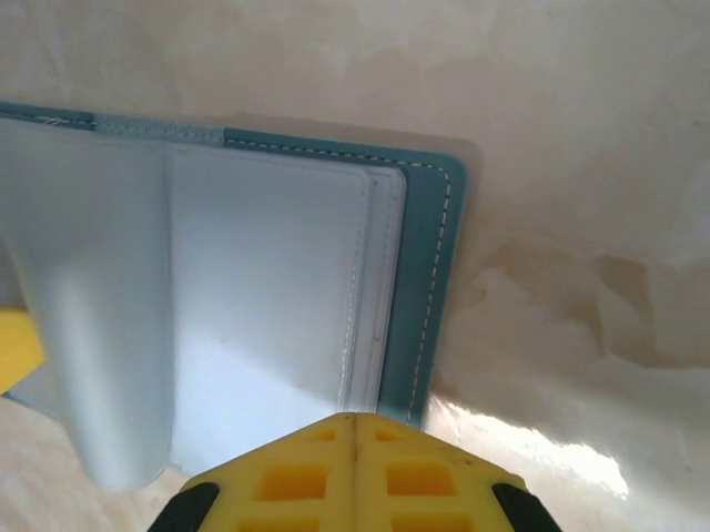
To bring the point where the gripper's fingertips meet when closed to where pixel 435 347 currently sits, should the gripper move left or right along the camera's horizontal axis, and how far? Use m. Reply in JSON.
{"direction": "right", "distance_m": 0.018}

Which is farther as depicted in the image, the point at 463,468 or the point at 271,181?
the point at 271,181

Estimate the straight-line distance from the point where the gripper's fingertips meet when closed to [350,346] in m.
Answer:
0.02

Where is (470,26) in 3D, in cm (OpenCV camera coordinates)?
(2.3, -4.8, 8.5)

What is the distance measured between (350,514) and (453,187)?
0.07 meters

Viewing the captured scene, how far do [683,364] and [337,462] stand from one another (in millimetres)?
71

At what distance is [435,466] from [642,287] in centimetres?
5.5

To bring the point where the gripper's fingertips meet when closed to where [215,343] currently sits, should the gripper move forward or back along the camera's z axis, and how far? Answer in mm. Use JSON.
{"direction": "forward", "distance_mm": 25}

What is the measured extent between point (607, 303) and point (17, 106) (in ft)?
0.55

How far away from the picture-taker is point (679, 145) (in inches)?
3.09

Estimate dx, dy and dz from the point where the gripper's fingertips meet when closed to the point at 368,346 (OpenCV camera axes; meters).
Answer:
(0.003, -0.017, 0.012)

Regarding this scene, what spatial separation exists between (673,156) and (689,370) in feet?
0.14

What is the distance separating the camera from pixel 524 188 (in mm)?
89

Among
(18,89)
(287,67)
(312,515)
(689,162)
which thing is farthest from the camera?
(18,89)

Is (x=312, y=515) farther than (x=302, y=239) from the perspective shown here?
No

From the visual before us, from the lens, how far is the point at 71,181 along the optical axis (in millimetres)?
111

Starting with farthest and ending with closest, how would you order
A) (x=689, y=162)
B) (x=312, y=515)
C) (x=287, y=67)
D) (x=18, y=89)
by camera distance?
(x=18, y=89), (x=287, y=67), (x=689, y=162), (x=312, y=515)

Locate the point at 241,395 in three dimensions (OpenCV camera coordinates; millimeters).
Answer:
(-32, 34, 121)

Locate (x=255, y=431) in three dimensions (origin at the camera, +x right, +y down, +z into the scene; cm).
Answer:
(-2.8, 4.5, 12.3)

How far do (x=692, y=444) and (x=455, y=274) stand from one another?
0.195 feet

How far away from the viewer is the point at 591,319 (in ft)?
0.30

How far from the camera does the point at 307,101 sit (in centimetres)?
10.0

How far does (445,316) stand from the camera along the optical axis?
101mm

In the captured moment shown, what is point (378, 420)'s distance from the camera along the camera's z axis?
8.5cm

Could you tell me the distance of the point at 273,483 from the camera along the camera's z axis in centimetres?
7.1

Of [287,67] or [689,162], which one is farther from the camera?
[287,67]

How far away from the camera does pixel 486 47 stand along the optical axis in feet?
0.28
